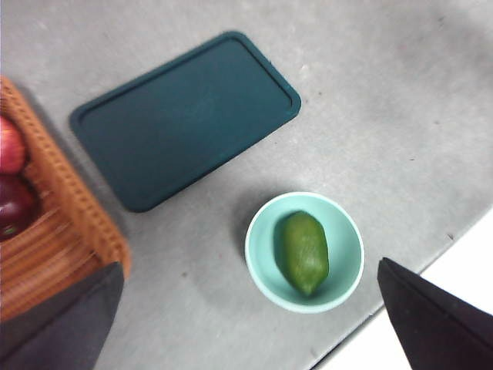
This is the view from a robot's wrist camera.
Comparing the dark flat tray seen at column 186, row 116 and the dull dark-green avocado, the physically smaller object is the dull dark-green avocado.
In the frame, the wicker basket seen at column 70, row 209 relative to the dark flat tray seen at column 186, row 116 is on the left.
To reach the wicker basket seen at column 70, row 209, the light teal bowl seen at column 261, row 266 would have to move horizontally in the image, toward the left.
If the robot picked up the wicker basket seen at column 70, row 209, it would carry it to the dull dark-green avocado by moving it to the right in the frame.
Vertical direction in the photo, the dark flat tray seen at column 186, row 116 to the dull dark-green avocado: down.
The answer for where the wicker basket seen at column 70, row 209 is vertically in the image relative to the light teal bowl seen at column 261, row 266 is up.
